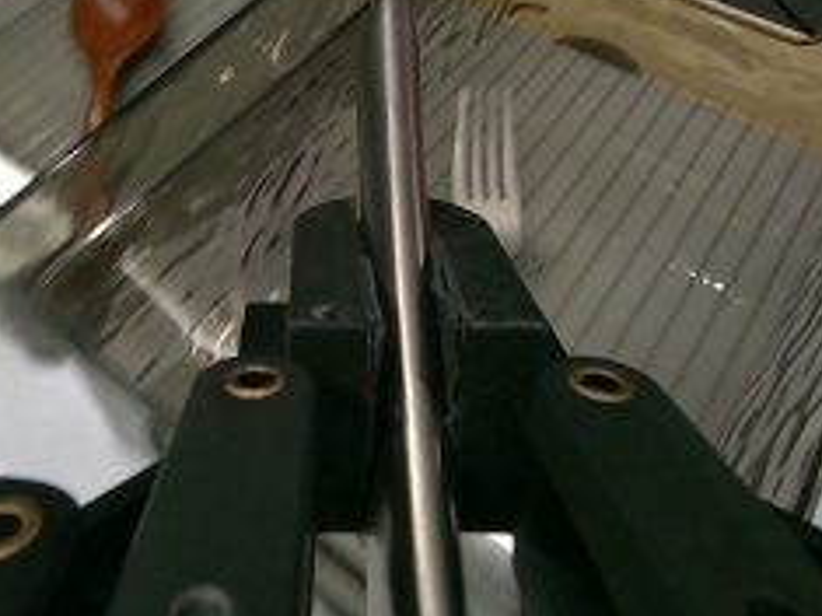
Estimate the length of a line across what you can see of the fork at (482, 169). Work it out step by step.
Physical span ≈ 2.4 cm
Edge pixels: (454, 172), (516, 167)
Span in pixels = √((516 − 454)² + (172 − 167)²) = 62 px
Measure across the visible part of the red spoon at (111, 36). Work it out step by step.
Physical span ≈ 3.7 cm
Edge pixels: (71, 36), (159, 36)
Span in pixels = 159 − 71 = 88 px
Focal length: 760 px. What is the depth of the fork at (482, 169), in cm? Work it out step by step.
Depth = focal length × physical span / span in pixels = 760 × 2.4 / 62 = 29.4 cm
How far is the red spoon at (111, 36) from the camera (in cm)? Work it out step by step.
Depth = focal length × physical span / span in pixels = 760 × 3.7 / 88 = 32.0 cm
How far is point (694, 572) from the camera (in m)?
0.048
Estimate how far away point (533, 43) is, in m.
0.328
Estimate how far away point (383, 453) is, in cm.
7.9
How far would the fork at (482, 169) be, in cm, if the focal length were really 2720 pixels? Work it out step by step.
Depth = focal length × physical span / span in pixels = 2720 × 2.4 / 62 = 105.3 cm
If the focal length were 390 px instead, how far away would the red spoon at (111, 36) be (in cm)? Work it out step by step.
Depth = focal length × physical span / span in pixels = 390 × 3.7 / 88 = 16.4 cm
